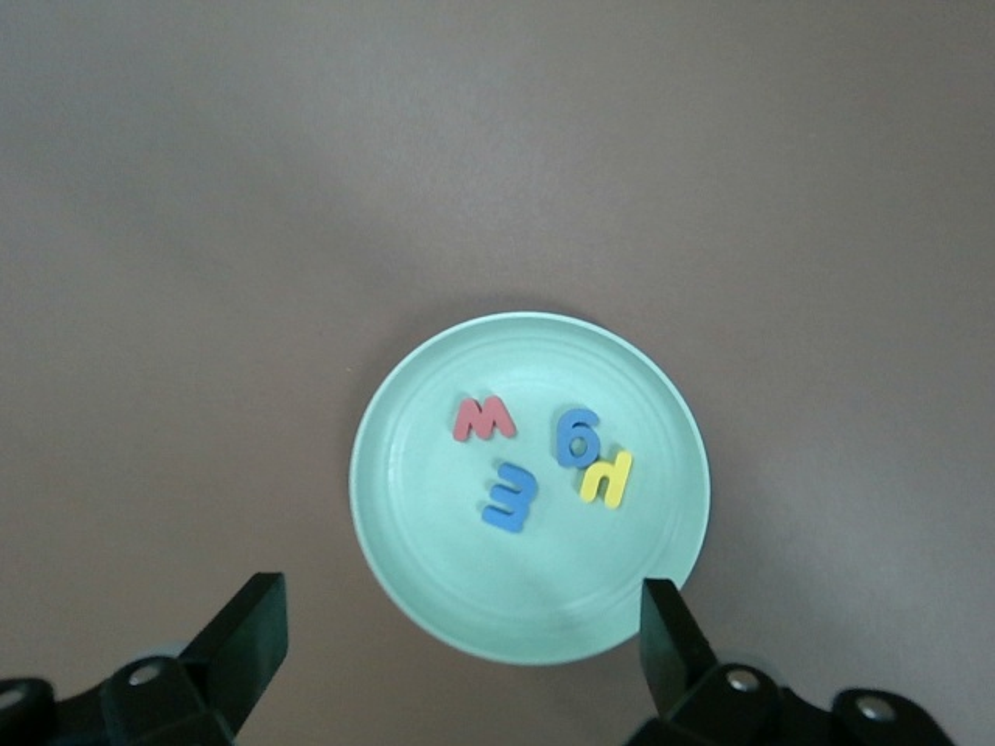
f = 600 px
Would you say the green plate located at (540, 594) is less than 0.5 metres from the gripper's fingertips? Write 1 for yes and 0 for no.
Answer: 1
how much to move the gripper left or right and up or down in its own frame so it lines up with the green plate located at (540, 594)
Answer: 0.032 metres right, 0.082 metres down
